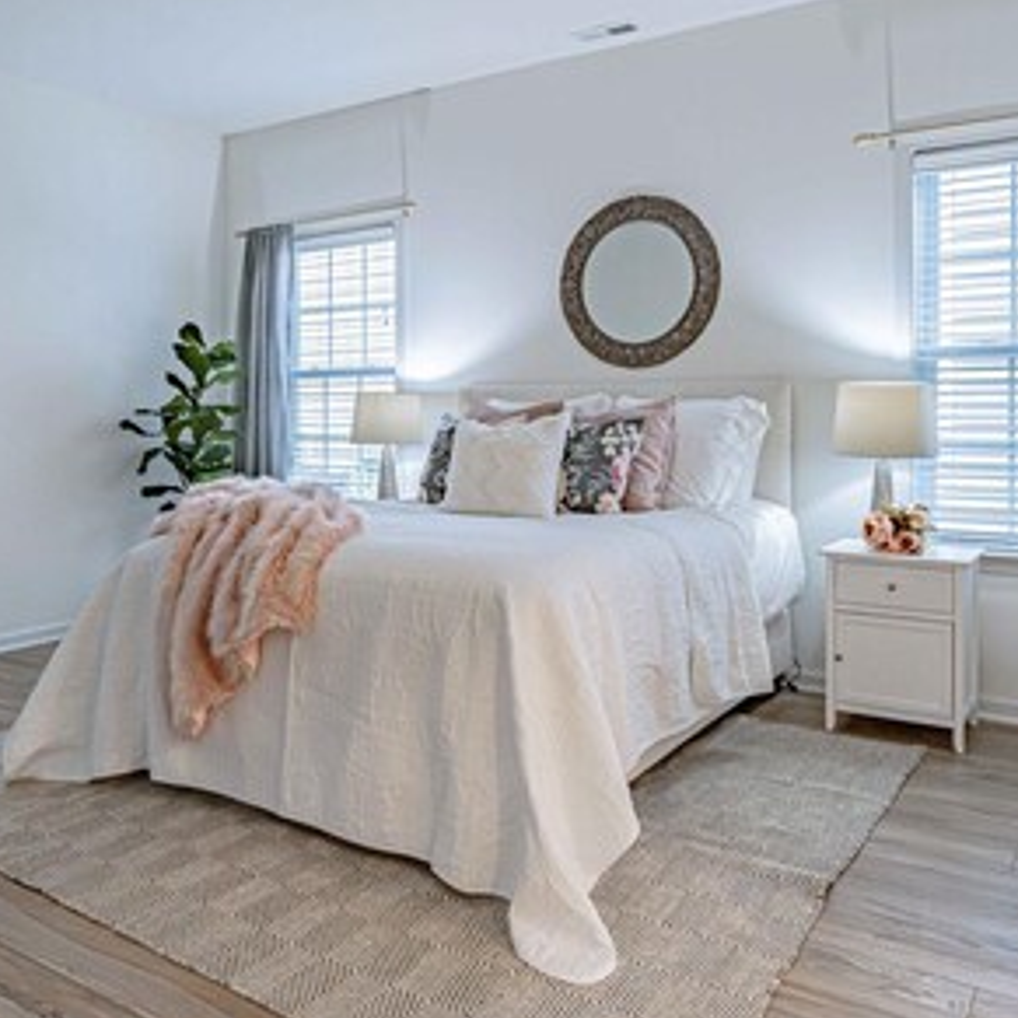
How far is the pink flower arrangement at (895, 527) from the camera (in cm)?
347.3
